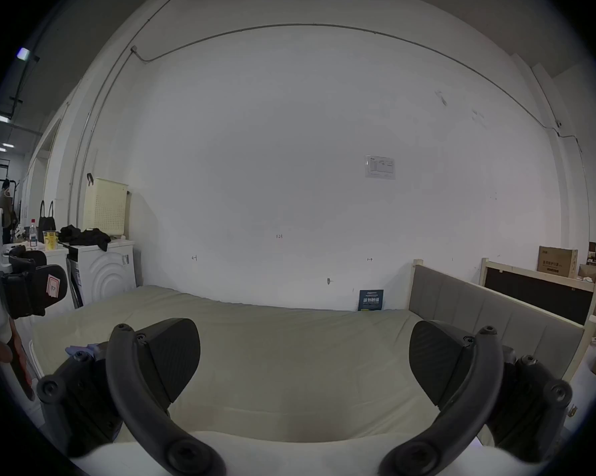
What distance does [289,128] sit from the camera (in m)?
1.191

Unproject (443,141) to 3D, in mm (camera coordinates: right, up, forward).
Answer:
(1199, 793, 1120)

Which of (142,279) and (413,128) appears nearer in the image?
(413,128)

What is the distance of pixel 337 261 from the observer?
121.9cm

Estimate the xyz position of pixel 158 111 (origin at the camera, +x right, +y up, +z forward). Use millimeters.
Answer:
(-1381, 1210, 1235)

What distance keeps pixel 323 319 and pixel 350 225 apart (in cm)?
61.6

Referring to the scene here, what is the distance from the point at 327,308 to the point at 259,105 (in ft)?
5.169

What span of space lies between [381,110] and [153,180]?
195.7cm

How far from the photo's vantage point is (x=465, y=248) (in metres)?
1.152

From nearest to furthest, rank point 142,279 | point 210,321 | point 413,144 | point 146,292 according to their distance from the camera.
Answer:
point 210,321, point 146,292, point 413,144, point 142,279

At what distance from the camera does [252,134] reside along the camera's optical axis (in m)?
1.207

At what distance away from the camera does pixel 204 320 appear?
877 millimetres

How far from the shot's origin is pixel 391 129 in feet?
3.767

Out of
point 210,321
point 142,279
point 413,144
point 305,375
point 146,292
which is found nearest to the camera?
point 305,375

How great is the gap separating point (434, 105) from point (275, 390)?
2181mm

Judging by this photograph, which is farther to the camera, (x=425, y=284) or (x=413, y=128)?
(x=413, y=128)

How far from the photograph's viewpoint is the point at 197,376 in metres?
0.479

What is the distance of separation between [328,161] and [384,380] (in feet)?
4.051

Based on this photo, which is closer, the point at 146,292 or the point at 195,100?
the point at 146,292

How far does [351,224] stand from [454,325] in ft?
2.806

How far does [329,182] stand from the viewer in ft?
3.930

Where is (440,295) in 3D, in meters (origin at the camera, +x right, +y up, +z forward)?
(0.737, -0.305, 0.772)

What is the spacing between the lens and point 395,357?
606 mm
